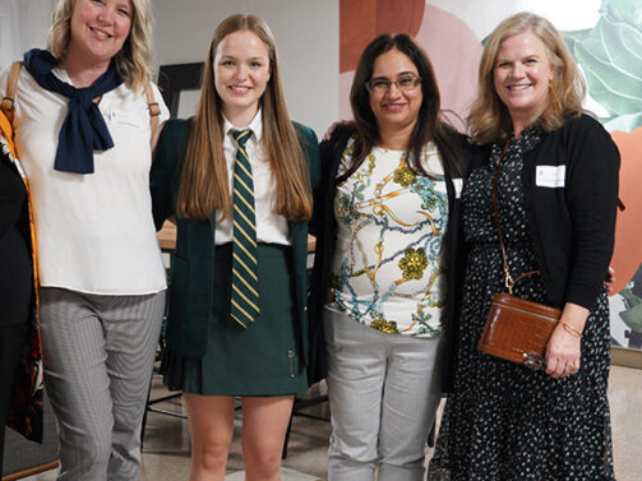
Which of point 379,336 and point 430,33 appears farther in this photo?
point 430,33

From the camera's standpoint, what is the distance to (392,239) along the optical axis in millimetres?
2192

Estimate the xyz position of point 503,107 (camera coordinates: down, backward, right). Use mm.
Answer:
(-308, -2242, 419)

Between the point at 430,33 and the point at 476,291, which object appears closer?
the point at 476,291

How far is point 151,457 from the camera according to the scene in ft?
11.7

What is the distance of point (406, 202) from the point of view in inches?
86.2

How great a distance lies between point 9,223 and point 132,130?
0.38 metres

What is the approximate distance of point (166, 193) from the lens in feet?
7.29

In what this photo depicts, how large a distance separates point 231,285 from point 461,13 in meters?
4.02

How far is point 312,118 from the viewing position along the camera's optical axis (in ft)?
21.8

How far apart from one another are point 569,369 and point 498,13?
392cm

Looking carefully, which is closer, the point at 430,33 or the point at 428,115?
the point at 428,115

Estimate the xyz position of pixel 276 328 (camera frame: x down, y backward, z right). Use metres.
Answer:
(0.21, -2.21, -0.11)

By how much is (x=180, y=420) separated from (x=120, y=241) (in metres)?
2.26

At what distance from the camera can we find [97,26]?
77.8 inches

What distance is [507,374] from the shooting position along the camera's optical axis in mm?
2135

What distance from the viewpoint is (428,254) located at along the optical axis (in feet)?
7.24

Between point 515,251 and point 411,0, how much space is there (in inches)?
163

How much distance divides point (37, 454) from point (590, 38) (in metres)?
3.74

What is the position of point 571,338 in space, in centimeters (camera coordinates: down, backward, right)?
(21, -203, 52)

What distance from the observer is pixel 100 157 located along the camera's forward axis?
1997 mm
